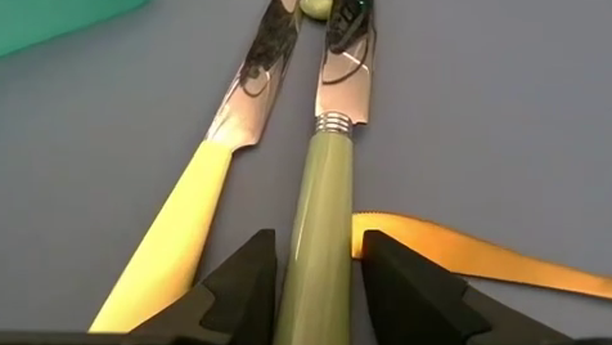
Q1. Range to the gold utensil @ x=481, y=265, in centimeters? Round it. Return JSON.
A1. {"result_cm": 10}

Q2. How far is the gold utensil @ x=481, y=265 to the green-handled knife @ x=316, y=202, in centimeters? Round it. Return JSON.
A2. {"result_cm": 4}

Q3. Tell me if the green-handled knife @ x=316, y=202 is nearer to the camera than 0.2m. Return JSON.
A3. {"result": true}

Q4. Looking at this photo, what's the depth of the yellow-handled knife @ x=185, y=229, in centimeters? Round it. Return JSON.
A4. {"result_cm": 10}

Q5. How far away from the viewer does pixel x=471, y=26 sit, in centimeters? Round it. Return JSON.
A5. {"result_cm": 15}

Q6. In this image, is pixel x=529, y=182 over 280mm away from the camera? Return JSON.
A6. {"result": false}

